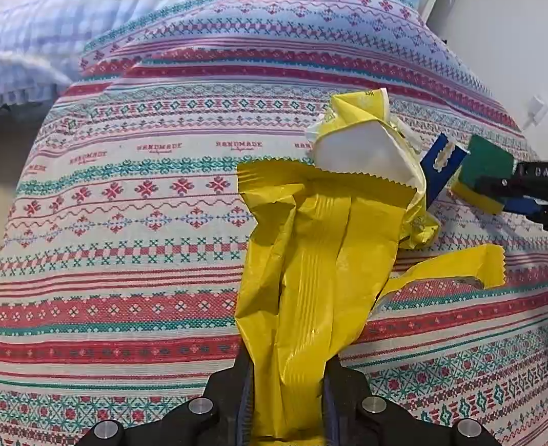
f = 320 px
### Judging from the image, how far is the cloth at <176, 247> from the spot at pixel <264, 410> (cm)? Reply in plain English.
That's roughly 13.8 cm.

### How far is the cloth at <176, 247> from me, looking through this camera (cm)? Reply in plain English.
20.6 cm from the camera.

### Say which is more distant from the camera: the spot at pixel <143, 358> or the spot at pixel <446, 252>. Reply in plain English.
The spot at pixel <446, 252> is deeper.

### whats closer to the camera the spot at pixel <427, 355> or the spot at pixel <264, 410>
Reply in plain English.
The spot at pixel <264, 410> sits closer.

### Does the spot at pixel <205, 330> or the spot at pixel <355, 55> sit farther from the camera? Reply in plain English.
The spot at pixel <355, 55> is the more distant one.

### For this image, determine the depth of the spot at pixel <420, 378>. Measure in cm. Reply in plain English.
About 17.2 cm.

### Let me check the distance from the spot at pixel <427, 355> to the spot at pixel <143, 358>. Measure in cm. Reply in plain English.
Just about 18.4 cm.

